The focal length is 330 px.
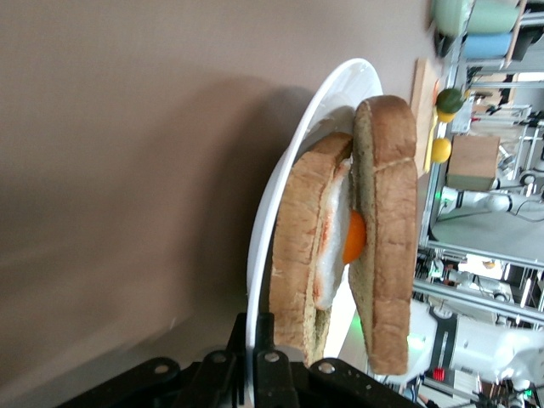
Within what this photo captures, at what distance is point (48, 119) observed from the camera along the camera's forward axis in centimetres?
8.8

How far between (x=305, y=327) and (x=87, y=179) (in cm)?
10.8

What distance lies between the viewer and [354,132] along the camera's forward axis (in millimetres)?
186

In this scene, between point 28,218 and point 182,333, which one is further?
point 182,333

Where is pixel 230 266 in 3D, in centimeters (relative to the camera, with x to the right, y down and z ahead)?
(-2.3, 3.1, 17.5)

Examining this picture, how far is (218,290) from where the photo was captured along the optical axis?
16.9cm

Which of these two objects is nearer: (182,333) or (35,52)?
(35,52)

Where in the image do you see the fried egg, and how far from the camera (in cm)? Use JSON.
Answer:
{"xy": [335, 246], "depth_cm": 16.5}

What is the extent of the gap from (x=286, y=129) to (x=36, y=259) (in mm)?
151

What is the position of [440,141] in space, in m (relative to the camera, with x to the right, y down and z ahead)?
(0.489, -0.196, 0.966)

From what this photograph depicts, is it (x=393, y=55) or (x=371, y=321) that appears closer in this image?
(x=371, y=321)

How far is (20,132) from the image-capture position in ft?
0.274

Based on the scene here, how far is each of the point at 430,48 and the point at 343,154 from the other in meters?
0.699

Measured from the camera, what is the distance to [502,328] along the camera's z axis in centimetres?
67.5

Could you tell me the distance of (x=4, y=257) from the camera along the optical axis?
0.085 m

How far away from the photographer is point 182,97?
0.129 metres

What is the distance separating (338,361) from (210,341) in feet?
0.265

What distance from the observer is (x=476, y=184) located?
103.51 inches
